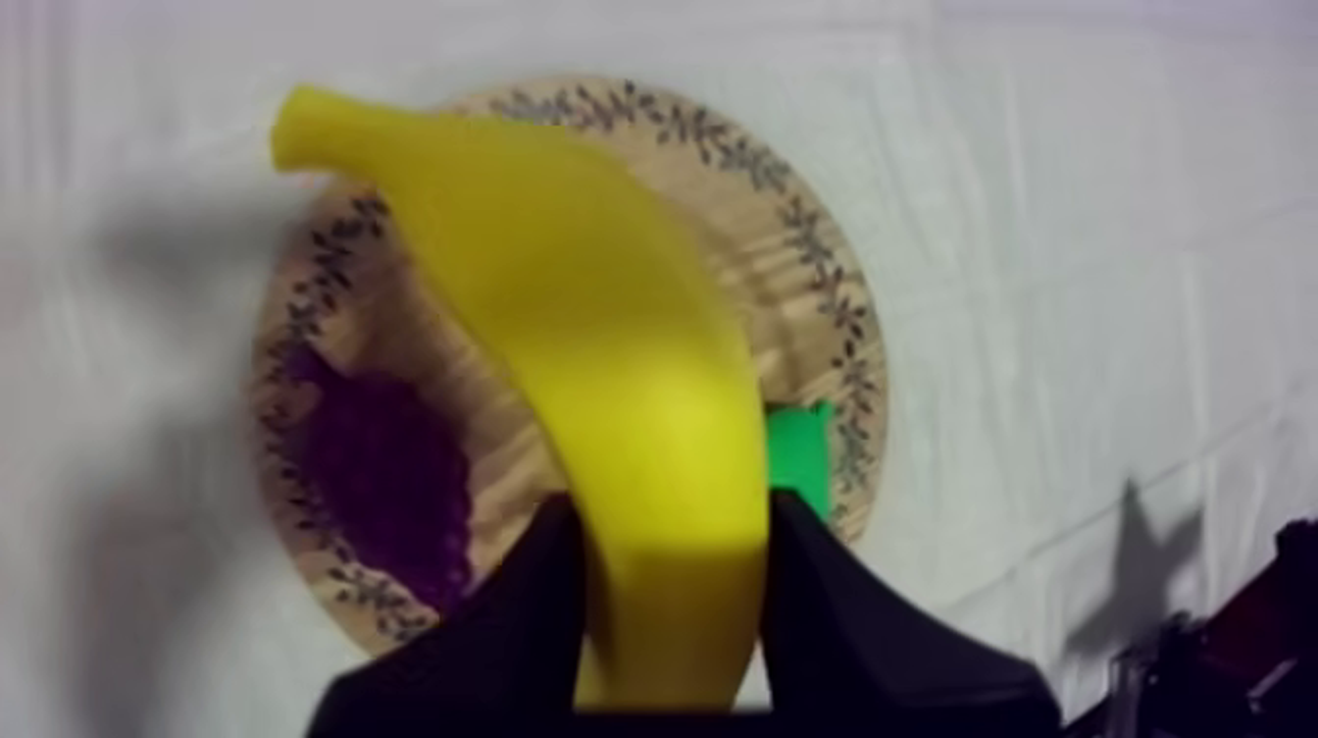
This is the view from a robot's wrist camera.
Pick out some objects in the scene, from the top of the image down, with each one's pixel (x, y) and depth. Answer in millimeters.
- round wooden plate: [344, 287], 331 mm
- green object: [797, 438], 354 mm

